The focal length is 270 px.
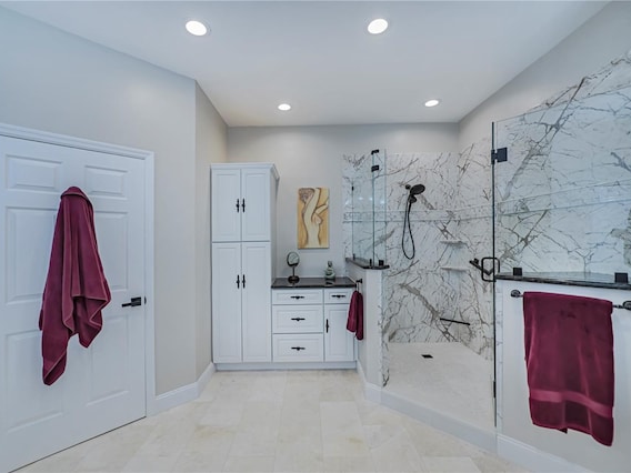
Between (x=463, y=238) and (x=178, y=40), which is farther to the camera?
(x=463, y=238)

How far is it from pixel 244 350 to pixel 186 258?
3.93 ft

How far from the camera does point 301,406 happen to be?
7.36 ft

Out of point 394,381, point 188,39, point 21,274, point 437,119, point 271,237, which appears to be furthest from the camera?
point 437,119

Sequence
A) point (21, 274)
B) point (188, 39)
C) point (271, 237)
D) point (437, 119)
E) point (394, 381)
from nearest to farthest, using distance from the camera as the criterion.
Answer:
point (21, 274)
point (188, 39)
point (394, 381)
point (271, 237)
point (437, 119)

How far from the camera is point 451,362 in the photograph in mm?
2863

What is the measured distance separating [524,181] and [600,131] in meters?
0.48

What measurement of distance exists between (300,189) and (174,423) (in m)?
2.69

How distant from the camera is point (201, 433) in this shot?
191cm

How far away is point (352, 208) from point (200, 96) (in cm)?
212

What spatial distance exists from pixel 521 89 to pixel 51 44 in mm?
3800

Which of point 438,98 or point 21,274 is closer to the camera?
point 21,274

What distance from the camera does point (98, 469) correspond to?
159 centimetres

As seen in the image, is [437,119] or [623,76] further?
[437,119]

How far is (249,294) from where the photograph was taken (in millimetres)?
2840

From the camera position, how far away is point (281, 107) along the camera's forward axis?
9.75 feet

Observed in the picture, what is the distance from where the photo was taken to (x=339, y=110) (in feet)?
10.2

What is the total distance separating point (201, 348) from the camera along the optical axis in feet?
8.33

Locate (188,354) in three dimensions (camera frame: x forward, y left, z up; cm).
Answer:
(235, 116, -107)

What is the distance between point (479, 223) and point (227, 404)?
10.4ft

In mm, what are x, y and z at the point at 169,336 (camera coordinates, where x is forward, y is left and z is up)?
(2248, 1275, -873)

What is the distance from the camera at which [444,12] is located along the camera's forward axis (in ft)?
5.95

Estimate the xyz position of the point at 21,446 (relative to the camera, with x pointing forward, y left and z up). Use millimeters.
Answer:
(1598, 1879, -1343)
